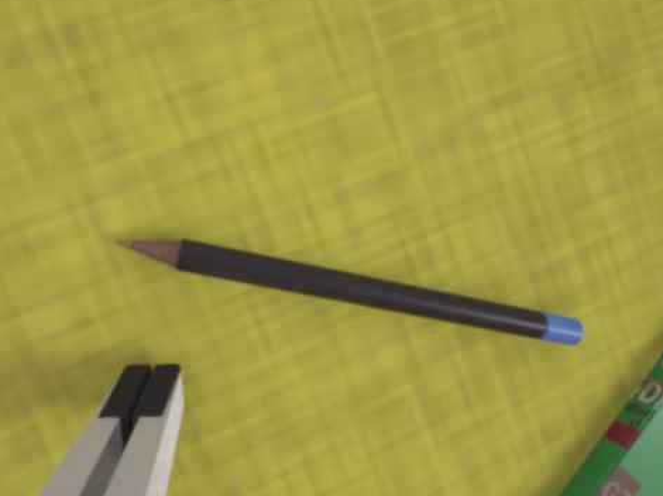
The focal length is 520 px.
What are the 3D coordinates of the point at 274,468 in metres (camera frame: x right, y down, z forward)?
(-0.017, 0.066, 0.156)

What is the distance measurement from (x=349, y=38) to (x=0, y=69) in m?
0.097

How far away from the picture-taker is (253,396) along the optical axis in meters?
0.153

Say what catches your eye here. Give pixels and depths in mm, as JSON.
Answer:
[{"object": "pen", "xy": [356, 289], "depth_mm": 150}]

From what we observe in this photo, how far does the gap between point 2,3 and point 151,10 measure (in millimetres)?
38

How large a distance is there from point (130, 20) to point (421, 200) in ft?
0.328

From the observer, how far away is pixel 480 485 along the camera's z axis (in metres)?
0.176

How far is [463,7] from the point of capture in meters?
0.163

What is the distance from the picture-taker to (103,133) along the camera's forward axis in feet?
0.448

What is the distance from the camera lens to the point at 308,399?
158 mm

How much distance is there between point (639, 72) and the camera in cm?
18.3

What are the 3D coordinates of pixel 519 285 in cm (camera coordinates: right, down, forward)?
(6.1, 1.2, 17.5)

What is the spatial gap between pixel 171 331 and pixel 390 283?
0.213ft

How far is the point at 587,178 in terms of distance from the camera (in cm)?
18.0

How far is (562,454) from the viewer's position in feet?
0.603
